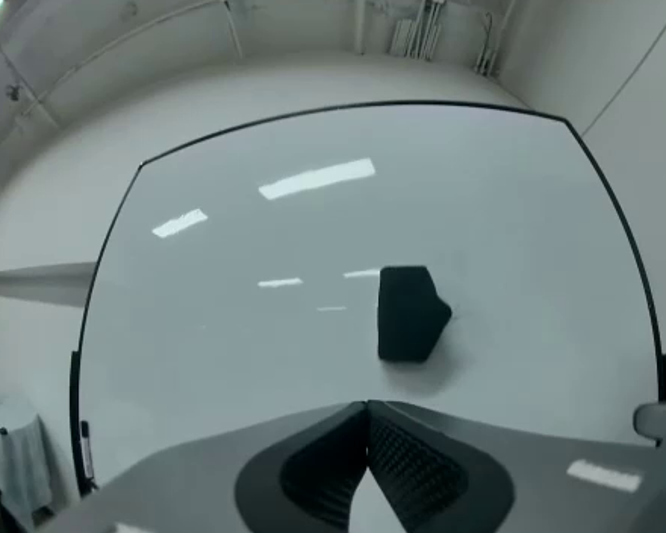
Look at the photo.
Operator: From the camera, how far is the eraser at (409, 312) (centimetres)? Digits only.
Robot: 21.6
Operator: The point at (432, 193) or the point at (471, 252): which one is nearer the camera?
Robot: point at (471, 252)
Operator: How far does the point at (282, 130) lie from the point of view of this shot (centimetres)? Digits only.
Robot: 47.4
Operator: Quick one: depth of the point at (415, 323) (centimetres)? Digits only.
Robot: 21.5
